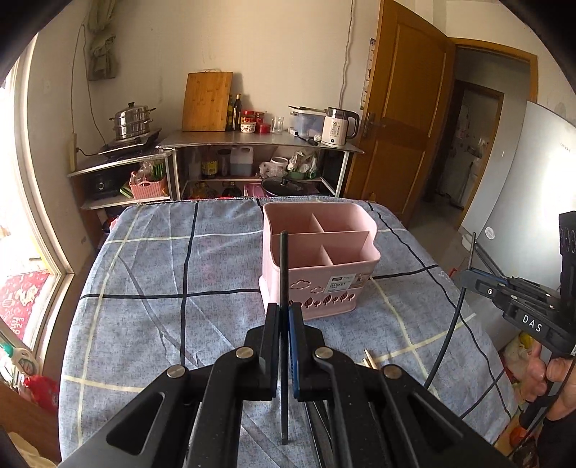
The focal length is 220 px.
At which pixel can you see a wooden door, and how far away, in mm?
(400, 118), 1190 mm

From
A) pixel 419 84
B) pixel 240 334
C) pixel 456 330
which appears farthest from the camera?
pixel 419 84

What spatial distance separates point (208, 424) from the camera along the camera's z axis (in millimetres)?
45

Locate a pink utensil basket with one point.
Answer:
(317, 259)

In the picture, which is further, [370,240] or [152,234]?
[152,234]

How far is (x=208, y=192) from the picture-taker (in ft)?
4.977

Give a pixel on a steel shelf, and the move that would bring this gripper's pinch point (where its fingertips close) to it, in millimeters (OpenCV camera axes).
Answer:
[259, 138], offset (-150, -696, 1037)

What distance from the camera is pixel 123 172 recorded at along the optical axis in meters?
1.033

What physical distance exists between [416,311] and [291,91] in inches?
61.76

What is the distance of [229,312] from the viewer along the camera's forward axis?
30.9 centimetres

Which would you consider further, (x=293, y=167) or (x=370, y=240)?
(x=293, y=167)

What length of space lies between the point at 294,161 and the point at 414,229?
4.920 ft

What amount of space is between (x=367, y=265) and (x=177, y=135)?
1.400m

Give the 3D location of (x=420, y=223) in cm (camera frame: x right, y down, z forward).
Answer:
(156.1, -33.2, 220.9)

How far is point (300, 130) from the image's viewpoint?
4.296 ft

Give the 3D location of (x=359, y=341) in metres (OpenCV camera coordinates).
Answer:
(0.108, 0.131, 0.295)

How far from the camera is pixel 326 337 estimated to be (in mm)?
295

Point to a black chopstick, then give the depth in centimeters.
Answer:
(283, 266), 12.2 centimeters

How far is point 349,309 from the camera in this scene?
1.105 feet

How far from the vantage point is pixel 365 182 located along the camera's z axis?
1.497 m

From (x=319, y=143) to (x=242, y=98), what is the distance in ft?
2.130
